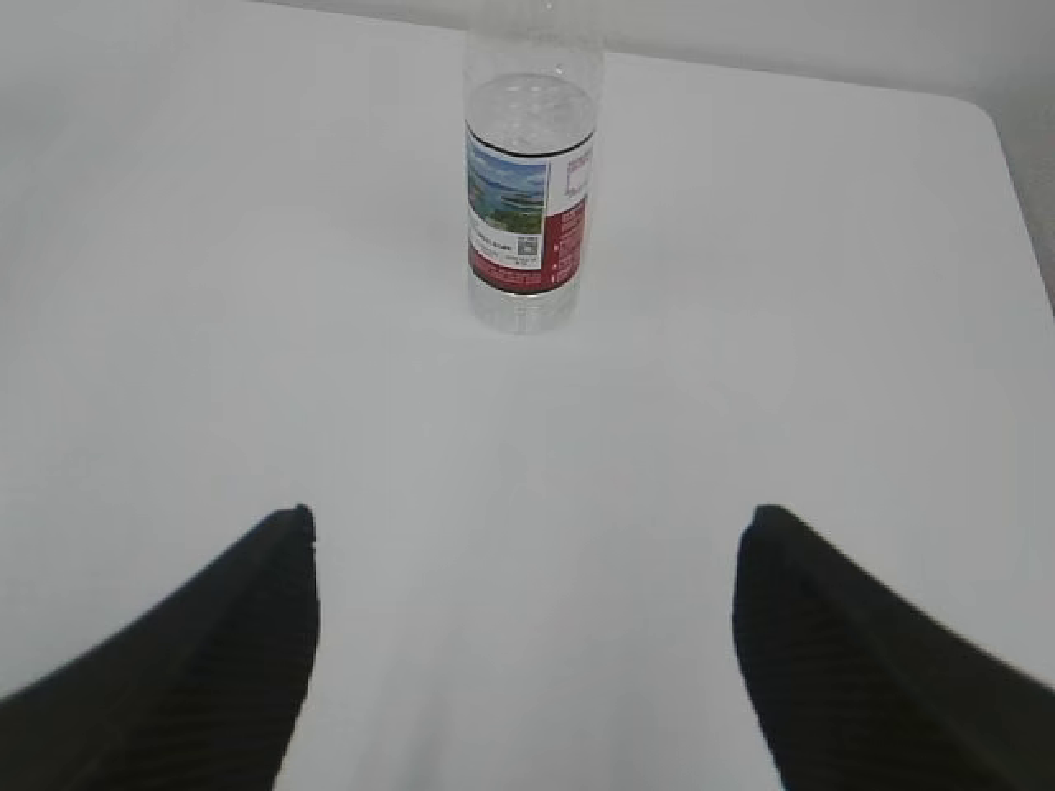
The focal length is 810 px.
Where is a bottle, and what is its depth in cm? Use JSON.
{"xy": [533, 50], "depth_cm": 33.6}
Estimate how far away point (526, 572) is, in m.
0.366
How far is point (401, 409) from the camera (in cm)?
41.8
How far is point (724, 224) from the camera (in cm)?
52.0
